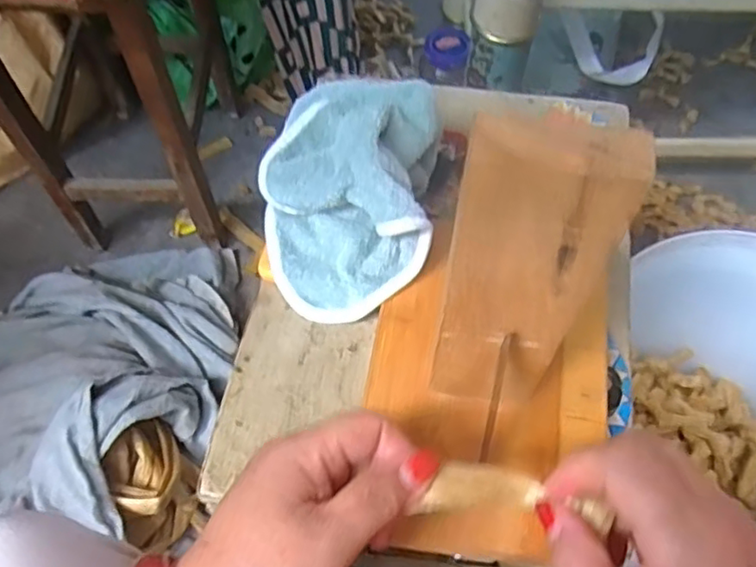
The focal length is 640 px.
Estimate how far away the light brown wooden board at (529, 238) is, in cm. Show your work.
Edges: (571, 112), (514, 399)
Actual span ≈ 12.8 cm
Span in the image = √((571 - 514)² + (399 - 112)²) = 293 px
Depth = focal length × actual span / span in the image = 640 × 12.8 / 293 = 28.0 cm
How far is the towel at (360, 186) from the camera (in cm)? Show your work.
Edges: (349, 78), (349, 323)
Actual span ≈ 15.6 cm
Span in the image = 323 - 78 = 245 px
Depth = focal length × actual span / span in the image = 640 × 15.6 / 245 = 40.8 cm
